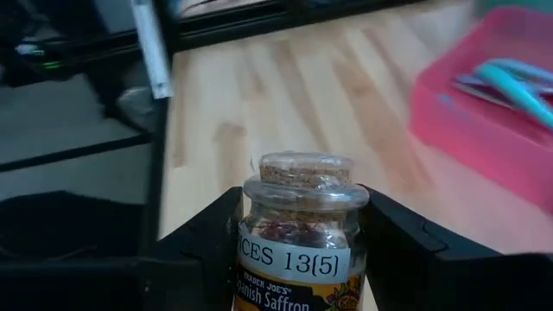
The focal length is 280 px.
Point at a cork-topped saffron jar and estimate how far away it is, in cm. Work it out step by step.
Pixel: (298, 229)
Endpoints: (238, 230), (362, 235)
Apparent size = sqrt((362 - 238)**2 + (235 - 230)**2) = 124 px
Physical size ~ 3.5 cm
Depth = focal length * physical size / apparent size = 280 * 3.5 / 124 = 7.9 cm
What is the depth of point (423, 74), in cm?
27.8
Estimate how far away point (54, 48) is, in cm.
46.4
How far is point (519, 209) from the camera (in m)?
0.25
